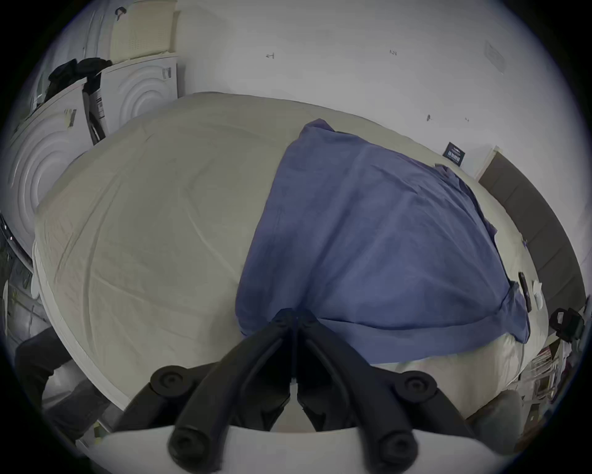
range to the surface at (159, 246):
154 millimetres.
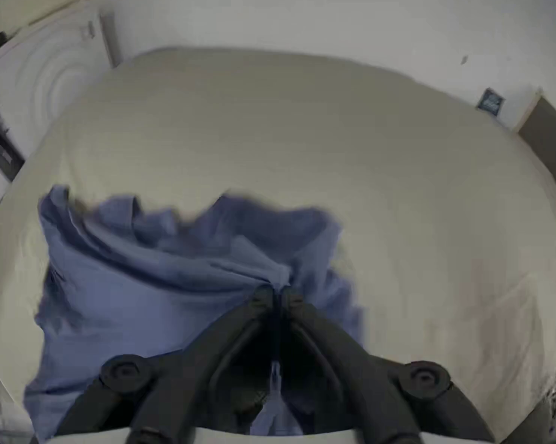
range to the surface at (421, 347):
144 millimetres.
